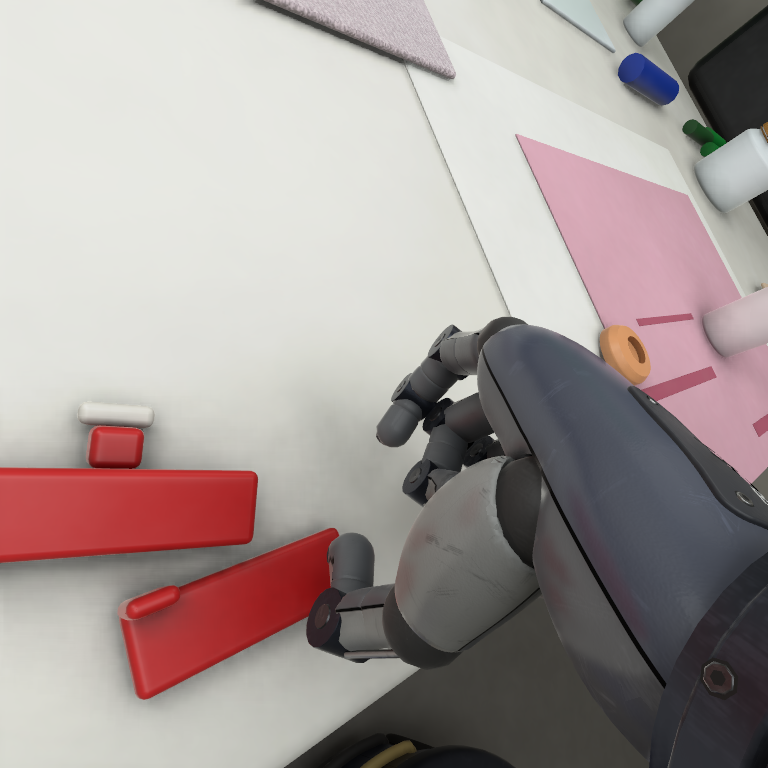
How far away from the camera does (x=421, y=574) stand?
0.347ft

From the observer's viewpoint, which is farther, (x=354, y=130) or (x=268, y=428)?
(x=354, y=130)

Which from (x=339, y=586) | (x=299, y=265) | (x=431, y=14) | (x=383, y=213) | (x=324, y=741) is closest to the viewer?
(x=339, y=586)

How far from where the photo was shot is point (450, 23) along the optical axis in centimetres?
49.5

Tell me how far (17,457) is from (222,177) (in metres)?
0.16

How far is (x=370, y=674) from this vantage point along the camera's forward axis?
201mm

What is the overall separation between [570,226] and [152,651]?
1.549 feet

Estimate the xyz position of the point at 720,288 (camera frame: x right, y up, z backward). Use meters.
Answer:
(0.487, 0.138, -0.709)

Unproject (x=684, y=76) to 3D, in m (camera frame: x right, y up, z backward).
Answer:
(1.051, 1.076, -1.713)

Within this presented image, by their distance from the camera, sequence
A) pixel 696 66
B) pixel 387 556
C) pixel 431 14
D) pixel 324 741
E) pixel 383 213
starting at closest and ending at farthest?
pixel 387 556
pixel 383 213
pixel 431 14
pixel 324 741
pixel 696 66

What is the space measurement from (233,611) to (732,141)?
1.09 meters

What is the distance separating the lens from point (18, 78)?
0.21m

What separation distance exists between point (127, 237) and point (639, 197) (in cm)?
64.4

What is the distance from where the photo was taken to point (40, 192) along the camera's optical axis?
0.635 ft

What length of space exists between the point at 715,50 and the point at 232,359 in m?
1.49

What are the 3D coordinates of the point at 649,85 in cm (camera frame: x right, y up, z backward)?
(45.9, 51.6, -84.7)

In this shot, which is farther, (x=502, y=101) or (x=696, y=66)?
(x=696, y=66)

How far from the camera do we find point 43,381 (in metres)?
0.17

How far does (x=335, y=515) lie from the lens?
21.8cm

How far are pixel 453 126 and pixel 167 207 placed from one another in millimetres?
281

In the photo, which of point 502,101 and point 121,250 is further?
point 502,101

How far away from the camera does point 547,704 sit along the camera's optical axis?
1.22 metres

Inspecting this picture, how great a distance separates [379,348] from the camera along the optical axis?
0.27 meters
